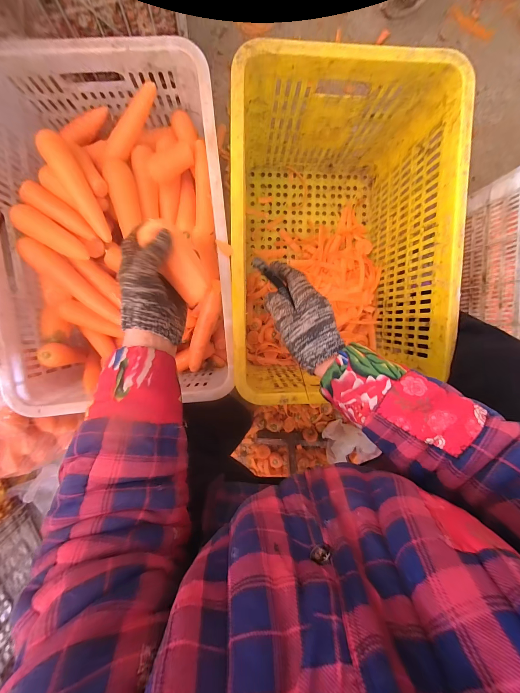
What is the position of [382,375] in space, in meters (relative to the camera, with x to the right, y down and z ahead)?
(0.125, 0.030, 0.273)

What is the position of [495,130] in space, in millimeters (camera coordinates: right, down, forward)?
(606, -555, 691)

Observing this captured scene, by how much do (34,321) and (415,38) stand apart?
1.059m

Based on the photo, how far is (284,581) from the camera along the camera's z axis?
0.163 metres

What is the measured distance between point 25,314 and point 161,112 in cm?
43.0

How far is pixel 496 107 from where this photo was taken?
2.258 feet

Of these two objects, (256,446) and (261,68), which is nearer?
(261,68)

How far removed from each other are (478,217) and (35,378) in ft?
3.017

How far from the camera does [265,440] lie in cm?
72.6

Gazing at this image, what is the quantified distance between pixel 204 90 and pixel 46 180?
11.41 inches

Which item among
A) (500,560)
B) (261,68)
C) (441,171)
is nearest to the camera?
(500,560)

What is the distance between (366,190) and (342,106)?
0.240m

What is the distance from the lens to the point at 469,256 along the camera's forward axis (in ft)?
1.956

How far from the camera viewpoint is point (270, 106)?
1.568 ft

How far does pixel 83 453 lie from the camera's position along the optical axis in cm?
23.8

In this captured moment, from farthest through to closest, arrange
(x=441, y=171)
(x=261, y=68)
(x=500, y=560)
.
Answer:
(x=441, y=171), (x=261, y=68), (x=500, y=560)

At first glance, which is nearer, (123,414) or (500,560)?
(500,560)

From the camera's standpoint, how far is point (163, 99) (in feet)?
1.514

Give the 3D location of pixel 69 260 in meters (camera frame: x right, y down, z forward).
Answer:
(-0.316, -0.142, 0.445)

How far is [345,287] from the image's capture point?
24.87 inches

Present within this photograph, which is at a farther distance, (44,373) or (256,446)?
(256,446)

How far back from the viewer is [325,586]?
160 mm

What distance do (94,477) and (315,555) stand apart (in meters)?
0.185
